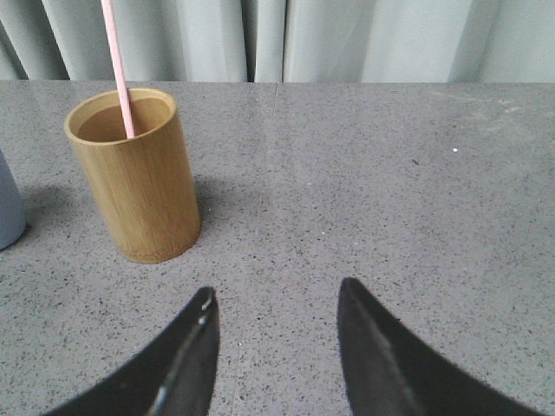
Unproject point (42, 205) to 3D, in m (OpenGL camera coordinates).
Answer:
(-0.236, -0.008, -0.438)

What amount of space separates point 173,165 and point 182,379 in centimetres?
26.4

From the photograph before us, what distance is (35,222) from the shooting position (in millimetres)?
419

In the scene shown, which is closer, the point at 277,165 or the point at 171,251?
the point at 171,251

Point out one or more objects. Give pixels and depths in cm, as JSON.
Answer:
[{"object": "pale pink chopstick", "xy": [117, 68], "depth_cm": 33.9}, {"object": "tan bamboo holder", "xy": [137, 173], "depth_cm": 30.7}]

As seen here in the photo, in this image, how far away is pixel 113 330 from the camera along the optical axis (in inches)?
12.94

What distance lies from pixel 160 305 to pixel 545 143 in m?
0.46

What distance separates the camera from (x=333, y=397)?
0.945 ft

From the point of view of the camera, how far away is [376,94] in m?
0.59

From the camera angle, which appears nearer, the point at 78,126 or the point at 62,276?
the point at 78,126

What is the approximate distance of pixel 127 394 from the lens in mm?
66

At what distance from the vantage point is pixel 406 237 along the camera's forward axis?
0.39 m

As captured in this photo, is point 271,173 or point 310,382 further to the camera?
point 271,173

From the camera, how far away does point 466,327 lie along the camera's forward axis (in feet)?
1.06

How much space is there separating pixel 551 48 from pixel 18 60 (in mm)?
766

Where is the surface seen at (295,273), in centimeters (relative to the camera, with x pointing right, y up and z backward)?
(1.8, -6.4, -36.5)

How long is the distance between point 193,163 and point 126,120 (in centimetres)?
15.2

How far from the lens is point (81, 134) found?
0.32 m
